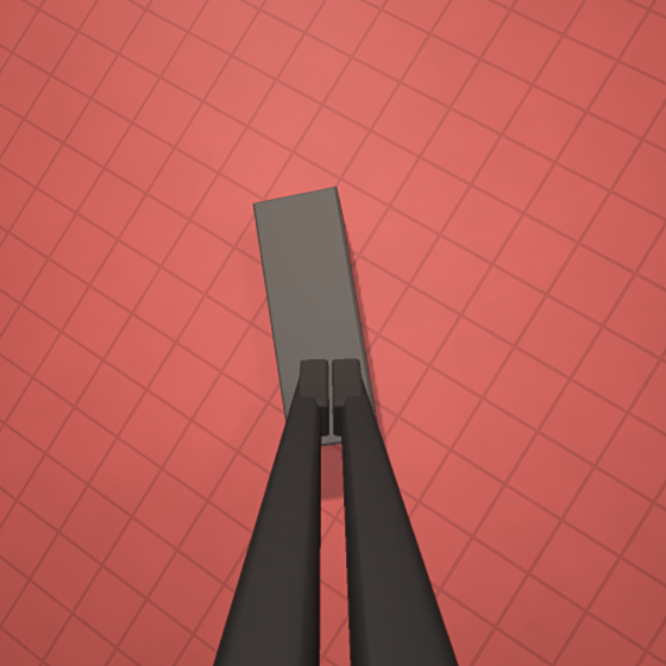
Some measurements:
camera range to the block @ (309,288): 17.1 cm.
camera range to pixel (194,432): 20.4 cm.
camera range to pixel (567,265): 19.0 cm.
camera range to pixel (164,438): 20.5 cm.
camera range to pixel (119,43): 22.1 cm.
